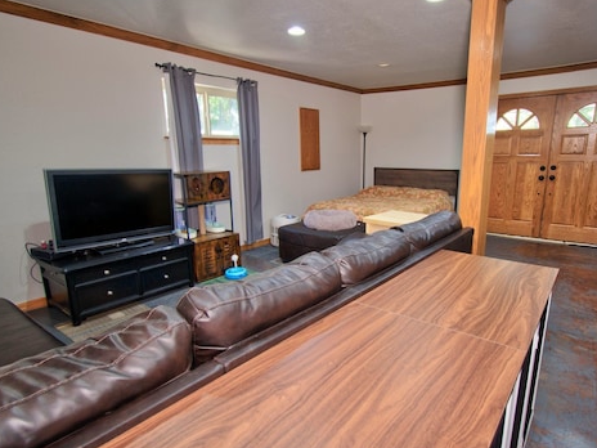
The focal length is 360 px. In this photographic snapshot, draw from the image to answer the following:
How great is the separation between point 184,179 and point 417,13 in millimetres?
2729

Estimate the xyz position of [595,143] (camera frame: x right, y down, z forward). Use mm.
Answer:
(4005, -1087, 4529)

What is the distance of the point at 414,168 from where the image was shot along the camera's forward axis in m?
6.32

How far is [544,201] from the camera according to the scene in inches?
197

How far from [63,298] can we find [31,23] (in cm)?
225

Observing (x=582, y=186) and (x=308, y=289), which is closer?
(x=308, y=289)

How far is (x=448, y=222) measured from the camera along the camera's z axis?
2382mm

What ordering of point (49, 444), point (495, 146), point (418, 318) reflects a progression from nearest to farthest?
1. point (49, 444)
2. point (418, 318)
3. point (495, 146)

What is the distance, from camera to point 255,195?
502cm

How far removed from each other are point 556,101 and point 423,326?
205 inches

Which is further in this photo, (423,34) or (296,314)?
(423,34)

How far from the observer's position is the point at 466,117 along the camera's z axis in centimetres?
264

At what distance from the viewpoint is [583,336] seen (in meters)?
2.47

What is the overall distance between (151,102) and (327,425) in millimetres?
3974

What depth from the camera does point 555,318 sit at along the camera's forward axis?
2.76 meters

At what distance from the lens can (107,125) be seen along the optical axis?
369 centimetres

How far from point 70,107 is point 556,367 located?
14.3ft

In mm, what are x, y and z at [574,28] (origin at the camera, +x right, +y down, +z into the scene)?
(2586, -1823, 3195)

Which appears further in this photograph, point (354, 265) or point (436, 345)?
point (354, 265)

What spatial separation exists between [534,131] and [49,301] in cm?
621

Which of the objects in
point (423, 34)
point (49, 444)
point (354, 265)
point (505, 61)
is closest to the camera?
point (49, 444)

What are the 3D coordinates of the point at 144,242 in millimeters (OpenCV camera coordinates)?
(-1455, 185, 3611)

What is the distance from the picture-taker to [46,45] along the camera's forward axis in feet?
10.8
